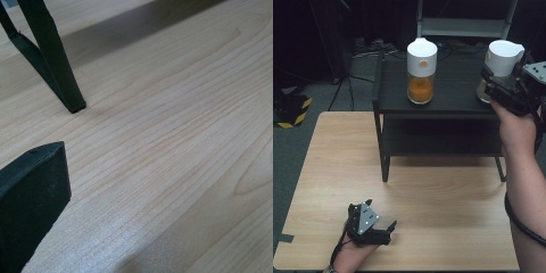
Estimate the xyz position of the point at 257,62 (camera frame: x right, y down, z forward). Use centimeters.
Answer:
(10.8, -6.6, 20.9)

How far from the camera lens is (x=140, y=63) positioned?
0.242m

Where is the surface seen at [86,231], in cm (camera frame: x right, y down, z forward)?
(-2.6, 5.1, 13.5)

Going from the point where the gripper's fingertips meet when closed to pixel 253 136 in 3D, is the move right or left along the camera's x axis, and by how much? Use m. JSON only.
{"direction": "right", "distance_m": 0.055}

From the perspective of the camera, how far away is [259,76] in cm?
19.5

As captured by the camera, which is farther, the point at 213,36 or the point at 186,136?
the point at 213,36

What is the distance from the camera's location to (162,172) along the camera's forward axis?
151mm

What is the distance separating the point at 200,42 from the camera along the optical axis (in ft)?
0.816

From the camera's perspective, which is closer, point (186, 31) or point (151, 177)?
point (151, 177)

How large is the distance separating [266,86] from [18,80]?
0.232 meters

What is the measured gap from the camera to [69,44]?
297 mm

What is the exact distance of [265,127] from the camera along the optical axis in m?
0.158

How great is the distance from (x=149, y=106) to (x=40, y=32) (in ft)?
0.293

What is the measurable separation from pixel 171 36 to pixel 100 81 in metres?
0.100

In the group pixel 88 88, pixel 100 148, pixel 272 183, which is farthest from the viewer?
pixel 88 88

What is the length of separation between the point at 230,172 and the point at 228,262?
0.164 feet

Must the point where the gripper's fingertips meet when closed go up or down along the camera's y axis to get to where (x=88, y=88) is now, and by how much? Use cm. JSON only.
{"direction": "up", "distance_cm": 5.1}

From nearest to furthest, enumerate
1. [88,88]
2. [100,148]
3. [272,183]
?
[272,183] < [100,148] < [88,88]

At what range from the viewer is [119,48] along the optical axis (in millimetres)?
270

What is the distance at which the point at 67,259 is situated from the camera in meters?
0.127

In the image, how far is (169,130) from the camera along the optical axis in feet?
0.568

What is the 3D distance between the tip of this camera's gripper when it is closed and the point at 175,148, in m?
0.050

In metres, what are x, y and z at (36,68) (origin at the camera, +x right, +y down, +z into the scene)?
(-0.102, -0.070, 0.266)

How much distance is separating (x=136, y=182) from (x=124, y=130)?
0.047 m

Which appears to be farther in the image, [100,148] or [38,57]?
[38,57]

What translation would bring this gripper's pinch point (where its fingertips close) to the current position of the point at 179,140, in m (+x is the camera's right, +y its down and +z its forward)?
(0.007, -0.005, 0.053)

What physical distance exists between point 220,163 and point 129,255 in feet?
0.240
